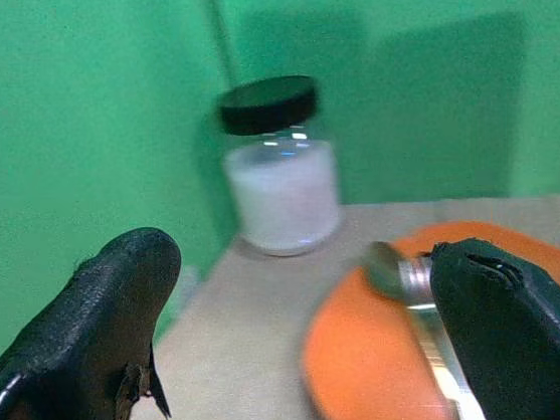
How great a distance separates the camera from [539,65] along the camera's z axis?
35.9cm

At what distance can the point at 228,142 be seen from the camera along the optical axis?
38.8 cm

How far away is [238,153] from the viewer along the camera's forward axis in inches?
14.84

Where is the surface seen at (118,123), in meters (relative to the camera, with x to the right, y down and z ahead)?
(-0.117, -0.063, 0.293)

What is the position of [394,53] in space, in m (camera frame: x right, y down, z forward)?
(0.106, -0.145, 0.385)

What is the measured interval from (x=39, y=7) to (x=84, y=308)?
0.807 ft

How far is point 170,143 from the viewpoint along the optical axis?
13.46 inches

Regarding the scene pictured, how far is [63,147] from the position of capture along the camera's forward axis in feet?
0.836

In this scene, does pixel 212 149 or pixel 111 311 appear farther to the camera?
pixel 212 149

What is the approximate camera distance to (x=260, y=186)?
378mm

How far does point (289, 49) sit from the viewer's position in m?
0.410

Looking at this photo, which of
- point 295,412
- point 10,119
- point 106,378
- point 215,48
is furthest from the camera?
point 215,48

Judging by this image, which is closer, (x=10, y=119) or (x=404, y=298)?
(x=10, y=119)

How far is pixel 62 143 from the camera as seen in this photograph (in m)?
0.254

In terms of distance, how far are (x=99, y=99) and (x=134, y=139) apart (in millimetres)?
39

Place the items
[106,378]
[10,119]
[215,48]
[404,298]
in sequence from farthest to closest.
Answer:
1. [215,48]
2. [404,298]
3. [10,119]
4. [106,378]

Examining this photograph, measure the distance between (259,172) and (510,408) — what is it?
0.311 m

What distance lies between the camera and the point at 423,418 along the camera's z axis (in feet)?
0.813

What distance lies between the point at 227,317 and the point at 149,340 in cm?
27.5

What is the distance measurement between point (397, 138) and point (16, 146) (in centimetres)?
33.5

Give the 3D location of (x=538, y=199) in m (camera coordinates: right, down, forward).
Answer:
(0.254, -0.010, 0.408)

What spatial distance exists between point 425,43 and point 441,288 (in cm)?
33.8

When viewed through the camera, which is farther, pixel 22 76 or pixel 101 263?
pixel 22 76
